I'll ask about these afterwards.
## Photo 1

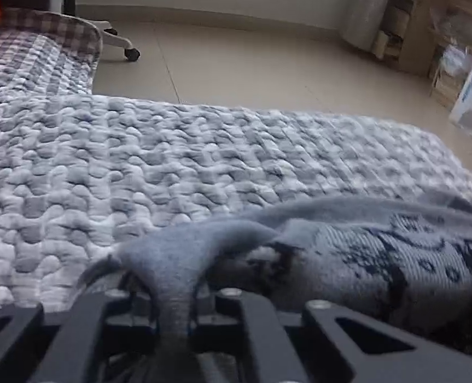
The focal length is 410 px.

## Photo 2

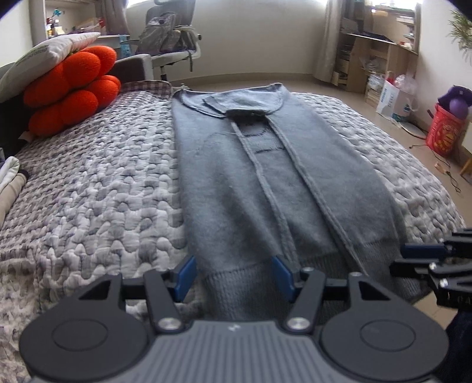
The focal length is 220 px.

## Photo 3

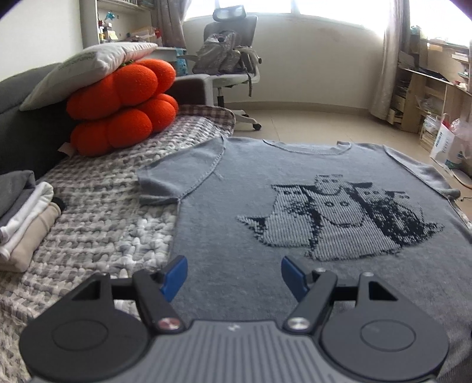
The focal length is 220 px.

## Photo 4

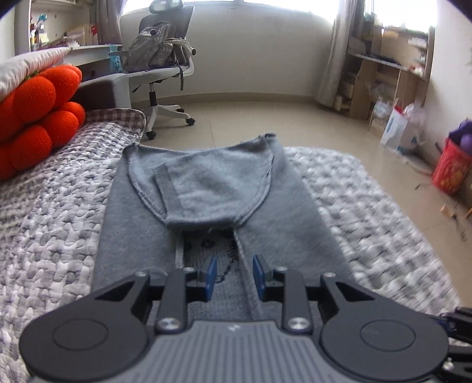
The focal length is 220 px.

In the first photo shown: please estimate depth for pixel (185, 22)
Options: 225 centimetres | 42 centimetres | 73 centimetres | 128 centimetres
225 centimetres
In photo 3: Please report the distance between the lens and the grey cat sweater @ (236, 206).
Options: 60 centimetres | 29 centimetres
29 centimetres
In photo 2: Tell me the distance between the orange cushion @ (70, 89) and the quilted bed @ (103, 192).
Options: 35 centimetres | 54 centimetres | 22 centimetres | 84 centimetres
54 centimetres
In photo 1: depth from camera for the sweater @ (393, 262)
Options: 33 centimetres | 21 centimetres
21 centimetres
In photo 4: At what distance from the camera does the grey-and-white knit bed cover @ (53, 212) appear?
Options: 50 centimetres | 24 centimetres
24 centimetres
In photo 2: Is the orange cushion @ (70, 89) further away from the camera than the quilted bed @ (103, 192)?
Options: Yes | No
Yes
